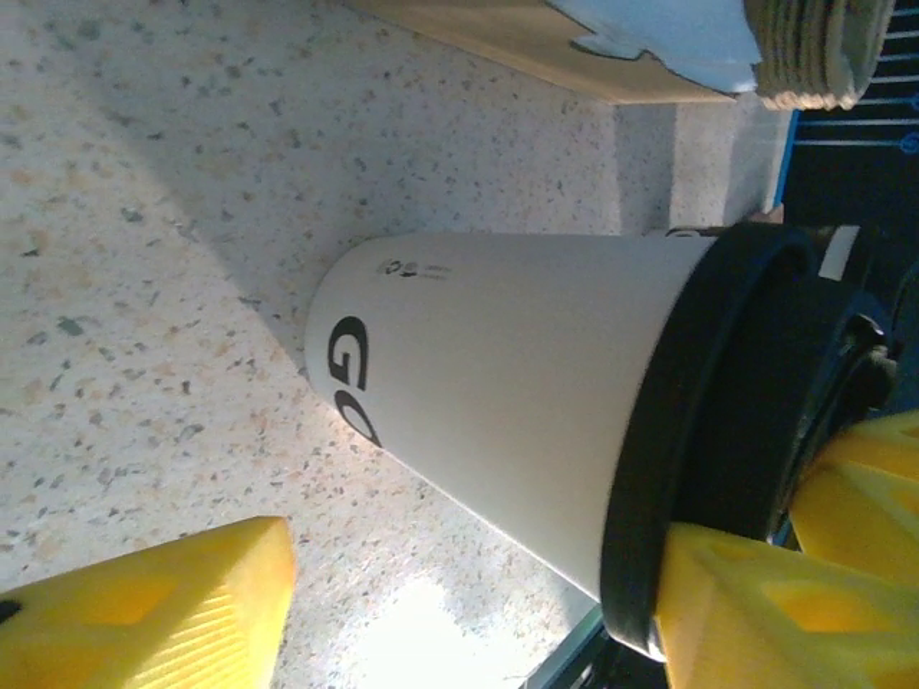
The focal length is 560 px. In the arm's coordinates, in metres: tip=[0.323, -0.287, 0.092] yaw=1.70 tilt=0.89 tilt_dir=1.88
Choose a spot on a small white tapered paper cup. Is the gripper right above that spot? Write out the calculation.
Small white tapered paper cup: pixel (503, 388)
Where the gripper would land: (218, 407)
Gap right in the picture: about 0.017 m
Gap up in the picture: about 0.022 m
Picture right, in the arm's axes = (cos(yaw), sin(yaw)) = (cos(1.70), sin(1.70)) = (-0.129, 0.992)
Picture up, in the arm's axes = (-sin(yaw), cos(yaw)) = (-0.992, -0.129)
Move = gap right * picture right + gap up * picture up = 0.017 * (-0.129, 0.992) + 0.022 * (-0.992, -0.129) = (-0.024, 0.014) m
New position = tip + move = (0.323, -0.287) + (-0.024, 0.014) = (0.299, -0.273) m
Distance to move = sqrt((-0.024)^2 + 0.014^2) = 0.028 m
Lined up (within 0.02 m)? 0.028 >= 0.02, so no
